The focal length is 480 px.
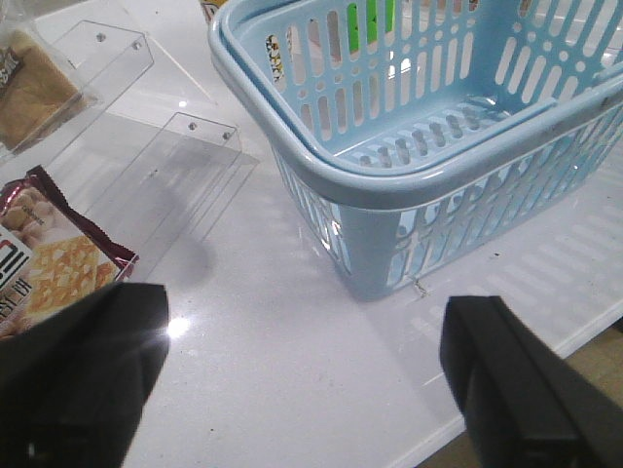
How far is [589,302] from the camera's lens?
0.39 m

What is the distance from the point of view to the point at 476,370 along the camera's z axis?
88mm

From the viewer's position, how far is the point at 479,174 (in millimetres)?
253

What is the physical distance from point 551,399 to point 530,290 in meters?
0.35

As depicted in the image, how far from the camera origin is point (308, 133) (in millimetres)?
266

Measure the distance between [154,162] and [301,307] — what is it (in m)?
0.25

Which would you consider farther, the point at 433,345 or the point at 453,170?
the point at 433,345

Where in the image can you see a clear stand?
(191, 161)

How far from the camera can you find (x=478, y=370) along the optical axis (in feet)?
0.28

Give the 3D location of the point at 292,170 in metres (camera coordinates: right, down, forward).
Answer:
(-0.011, -0.024, 0.269)

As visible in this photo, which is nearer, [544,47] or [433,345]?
[433,345]

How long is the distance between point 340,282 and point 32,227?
0.24 meters

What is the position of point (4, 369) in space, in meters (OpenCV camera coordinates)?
(-0.046, 0.023, 0.072)

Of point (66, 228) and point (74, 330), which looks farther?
point (66, 228)

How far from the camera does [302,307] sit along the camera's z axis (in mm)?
407

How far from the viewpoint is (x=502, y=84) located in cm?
50.7

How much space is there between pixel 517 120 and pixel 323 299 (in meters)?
0.22

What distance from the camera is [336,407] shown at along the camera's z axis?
0.35 m
